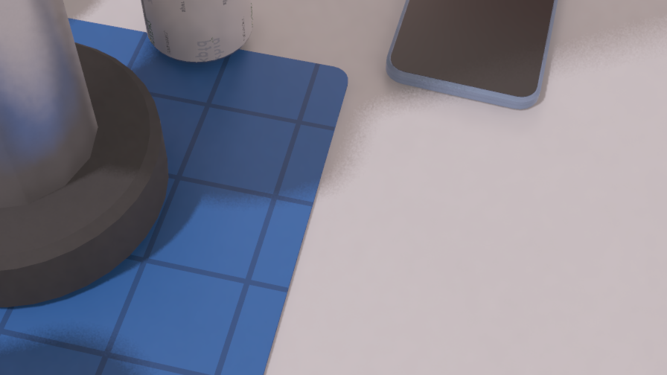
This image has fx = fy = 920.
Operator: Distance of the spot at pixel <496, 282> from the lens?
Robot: about 38.4 centimetres
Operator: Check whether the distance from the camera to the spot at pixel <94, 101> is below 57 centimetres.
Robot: yes
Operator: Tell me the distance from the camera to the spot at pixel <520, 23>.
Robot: about 46.5 centimetres
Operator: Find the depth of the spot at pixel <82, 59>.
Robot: about 40.2 centimetres
